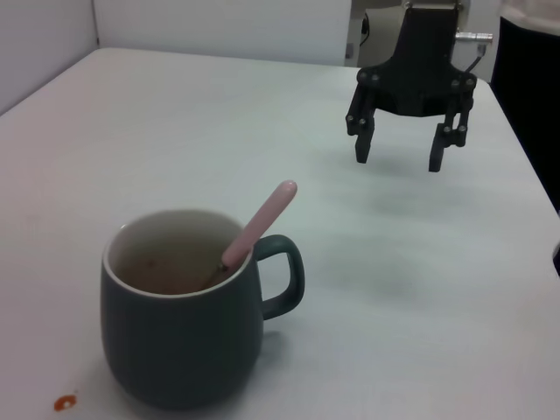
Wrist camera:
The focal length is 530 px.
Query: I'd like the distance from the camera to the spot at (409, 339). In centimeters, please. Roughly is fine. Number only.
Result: 35
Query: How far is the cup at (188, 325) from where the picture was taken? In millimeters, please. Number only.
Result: 257
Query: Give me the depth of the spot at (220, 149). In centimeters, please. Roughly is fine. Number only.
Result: 56
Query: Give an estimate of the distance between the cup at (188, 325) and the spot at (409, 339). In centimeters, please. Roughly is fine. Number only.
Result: 16
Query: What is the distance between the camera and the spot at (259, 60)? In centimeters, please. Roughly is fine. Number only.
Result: 81
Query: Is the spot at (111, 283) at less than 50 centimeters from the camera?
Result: Yes.
